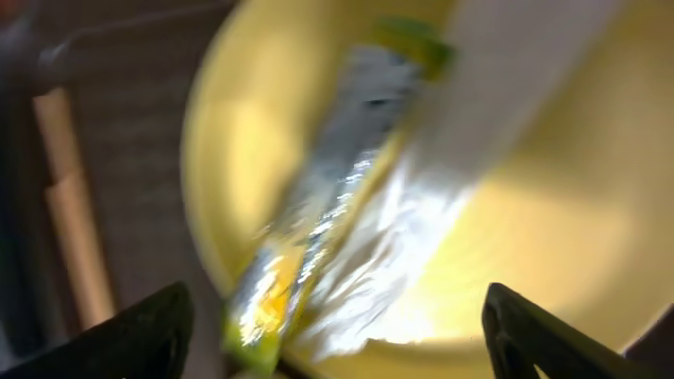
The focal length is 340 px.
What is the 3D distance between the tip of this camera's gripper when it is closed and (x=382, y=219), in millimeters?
50

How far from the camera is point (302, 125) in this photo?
0.483 ft

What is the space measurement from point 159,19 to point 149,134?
53 mm

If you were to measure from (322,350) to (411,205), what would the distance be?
3.05 inches

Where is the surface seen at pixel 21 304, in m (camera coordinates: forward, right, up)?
(0.196, -0.180, -0.067)

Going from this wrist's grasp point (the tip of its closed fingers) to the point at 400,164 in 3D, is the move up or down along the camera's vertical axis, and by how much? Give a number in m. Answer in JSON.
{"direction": "up", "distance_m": 0.044}

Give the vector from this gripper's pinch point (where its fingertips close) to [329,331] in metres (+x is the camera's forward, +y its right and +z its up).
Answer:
(0.055, -0.002, -0.028)

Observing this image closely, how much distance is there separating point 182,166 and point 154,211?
3.1 centimetres

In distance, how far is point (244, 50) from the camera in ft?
0.433

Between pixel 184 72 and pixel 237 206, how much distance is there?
0.217 feet

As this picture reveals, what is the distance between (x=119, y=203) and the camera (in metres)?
0.180

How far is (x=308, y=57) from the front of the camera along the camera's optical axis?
5.46 inches

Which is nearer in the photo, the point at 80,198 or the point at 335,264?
the point at 335,264

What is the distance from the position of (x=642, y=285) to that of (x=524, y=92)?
0.267 feet

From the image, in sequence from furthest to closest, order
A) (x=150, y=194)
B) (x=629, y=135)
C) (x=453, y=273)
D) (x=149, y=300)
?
(x=150, y=194) → (x=453, y=273) → (x=629, y=135) → (x=149, y=300)

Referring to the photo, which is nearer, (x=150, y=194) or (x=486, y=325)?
(x=486, y=325)

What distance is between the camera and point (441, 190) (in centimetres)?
13.2

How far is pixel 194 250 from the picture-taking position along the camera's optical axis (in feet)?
0.574

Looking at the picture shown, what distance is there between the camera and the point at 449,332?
0.153m

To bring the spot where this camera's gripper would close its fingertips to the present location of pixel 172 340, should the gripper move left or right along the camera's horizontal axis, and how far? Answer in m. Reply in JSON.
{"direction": "left", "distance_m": 0.040}

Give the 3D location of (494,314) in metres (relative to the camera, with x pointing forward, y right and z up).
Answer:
(0.089, 0.042, -0.033)

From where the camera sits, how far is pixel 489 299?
0.305 feet

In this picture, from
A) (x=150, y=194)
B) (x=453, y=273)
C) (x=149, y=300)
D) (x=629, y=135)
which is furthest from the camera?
(x=150, y=194)

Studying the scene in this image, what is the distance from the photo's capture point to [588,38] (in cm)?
12.1

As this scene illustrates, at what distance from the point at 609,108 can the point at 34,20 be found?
26.0 cm

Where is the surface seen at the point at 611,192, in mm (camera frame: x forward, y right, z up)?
(124, 102, -2)

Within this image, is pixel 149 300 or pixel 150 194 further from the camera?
pixel 150 194
